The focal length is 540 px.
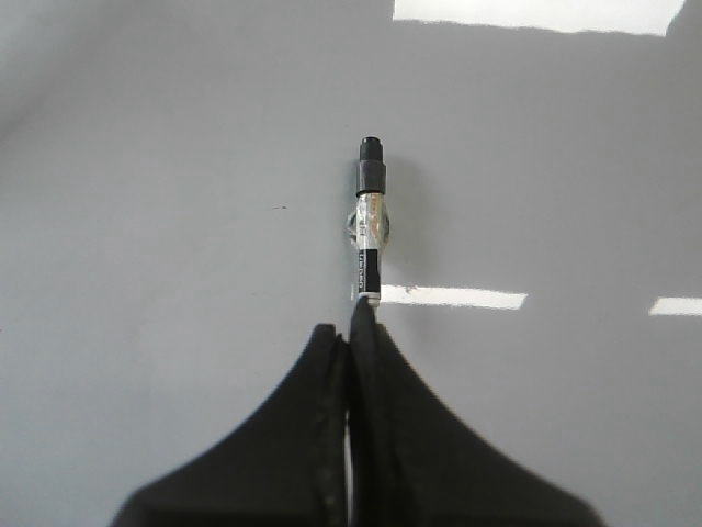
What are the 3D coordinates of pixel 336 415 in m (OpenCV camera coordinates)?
(-0.003, 0.028, 0.087)

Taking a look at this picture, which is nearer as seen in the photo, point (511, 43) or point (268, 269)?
point (268, 269)

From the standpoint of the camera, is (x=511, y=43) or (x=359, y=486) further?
(x=511, y=43)

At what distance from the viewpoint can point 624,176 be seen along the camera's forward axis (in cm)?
40.2

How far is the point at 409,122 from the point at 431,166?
3.7 centimetres

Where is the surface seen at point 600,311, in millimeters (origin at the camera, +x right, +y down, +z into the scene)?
(175, 51, 381)

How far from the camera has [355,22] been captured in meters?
0.41

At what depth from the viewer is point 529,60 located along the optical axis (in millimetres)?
415

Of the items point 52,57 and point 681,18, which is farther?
point 681,18

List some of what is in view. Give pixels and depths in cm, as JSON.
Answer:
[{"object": "black marker", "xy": [369, 225], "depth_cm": 36.8}]

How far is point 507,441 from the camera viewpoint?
1.188 feet

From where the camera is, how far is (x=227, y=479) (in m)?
0.06

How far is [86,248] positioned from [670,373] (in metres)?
0.41

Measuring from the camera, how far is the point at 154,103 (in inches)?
15.10

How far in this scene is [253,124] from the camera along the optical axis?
387 millimetres

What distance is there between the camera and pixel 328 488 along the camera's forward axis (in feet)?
0.21

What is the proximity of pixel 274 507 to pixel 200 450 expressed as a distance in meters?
0.32

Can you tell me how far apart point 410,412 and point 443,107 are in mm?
345
